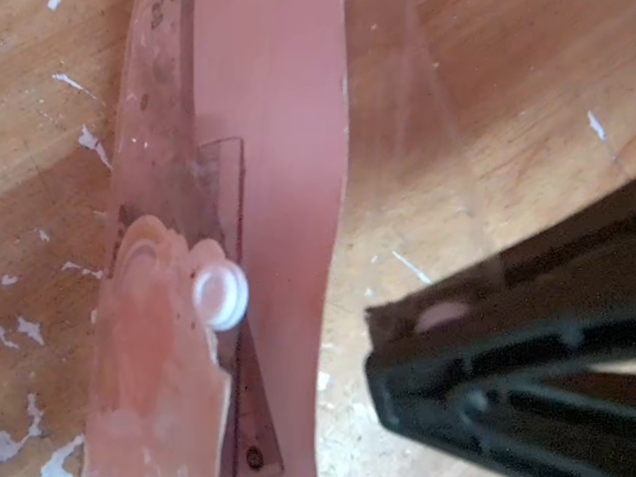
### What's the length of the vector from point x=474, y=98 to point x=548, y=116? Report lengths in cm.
About 3.4 centimeters.

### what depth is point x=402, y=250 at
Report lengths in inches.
About 8.5 inches.

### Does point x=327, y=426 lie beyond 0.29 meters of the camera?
No.

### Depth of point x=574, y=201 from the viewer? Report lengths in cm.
About 25.5 centimeters.

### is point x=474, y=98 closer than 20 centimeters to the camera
No.

